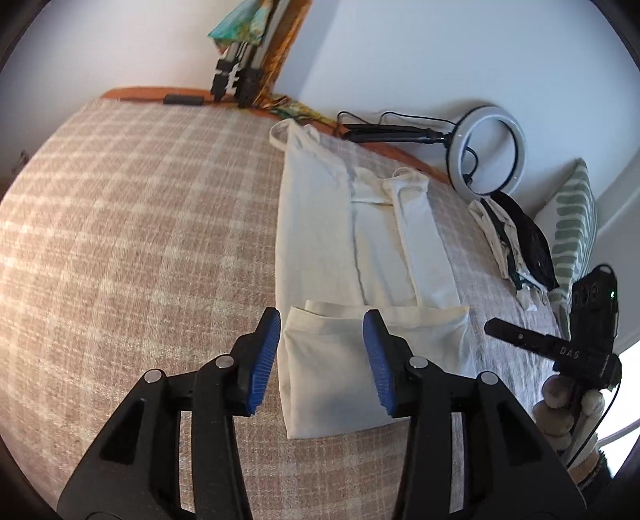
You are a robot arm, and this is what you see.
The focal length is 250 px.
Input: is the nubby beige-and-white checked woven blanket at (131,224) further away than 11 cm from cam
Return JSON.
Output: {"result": true}
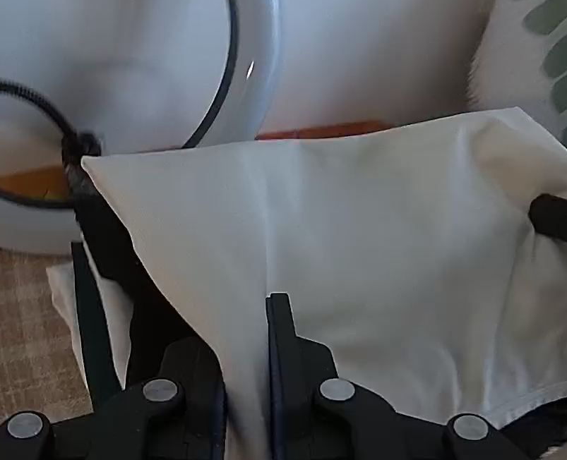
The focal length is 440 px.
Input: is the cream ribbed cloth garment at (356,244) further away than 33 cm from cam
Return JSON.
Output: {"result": false}
